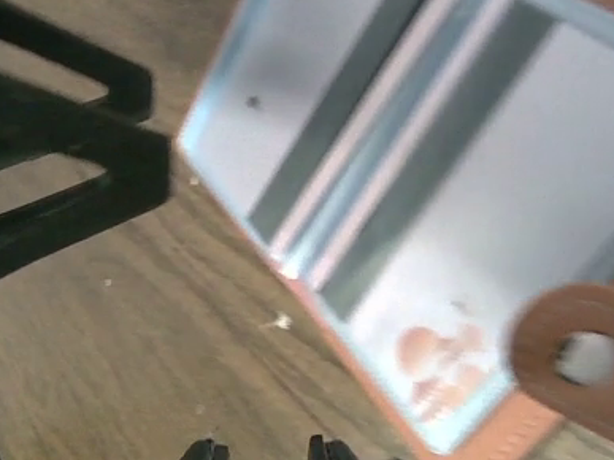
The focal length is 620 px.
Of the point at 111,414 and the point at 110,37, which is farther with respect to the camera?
the point at 110,37

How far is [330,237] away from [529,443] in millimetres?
69

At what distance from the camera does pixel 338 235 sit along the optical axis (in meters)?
0.165

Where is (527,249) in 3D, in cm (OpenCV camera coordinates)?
(4.5, 0.4, 13.1)

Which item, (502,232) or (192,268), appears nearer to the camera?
(502,232)

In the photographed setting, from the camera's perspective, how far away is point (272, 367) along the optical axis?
0.193m

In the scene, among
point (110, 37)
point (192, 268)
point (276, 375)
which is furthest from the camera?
point (110, 37)

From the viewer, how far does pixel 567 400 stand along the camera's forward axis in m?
0.101

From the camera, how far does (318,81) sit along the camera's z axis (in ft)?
0.563

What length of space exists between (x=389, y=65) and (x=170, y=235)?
117mm

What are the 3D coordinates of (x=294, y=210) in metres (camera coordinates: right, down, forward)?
(-0.004, -0.006, 0.176)

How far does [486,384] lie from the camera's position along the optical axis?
0.135 m

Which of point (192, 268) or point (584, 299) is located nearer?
point (584, 299)

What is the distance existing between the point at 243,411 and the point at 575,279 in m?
0.117

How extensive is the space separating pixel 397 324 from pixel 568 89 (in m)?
0.063

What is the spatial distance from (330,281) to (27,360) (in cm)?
23.1

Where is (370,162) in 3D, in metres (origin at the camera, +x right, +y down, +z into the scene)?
(0.016, -0.017, 0.159)

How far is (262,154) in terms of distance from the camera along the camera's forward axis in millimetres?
185

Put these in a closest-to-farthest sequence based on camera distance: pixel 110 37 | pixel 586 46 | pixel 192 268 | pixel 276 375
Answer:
pixel 586 46 < pixel 276 375 < pixel 192 268 < pixel 110 37

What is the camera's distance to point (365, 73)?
0.528ft

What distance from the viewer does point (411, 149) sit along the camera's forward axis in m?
0.151

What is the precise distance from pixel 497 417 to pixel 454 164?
5.6 centimetres

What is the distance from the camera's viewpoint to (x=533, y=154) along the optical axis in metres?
0.131
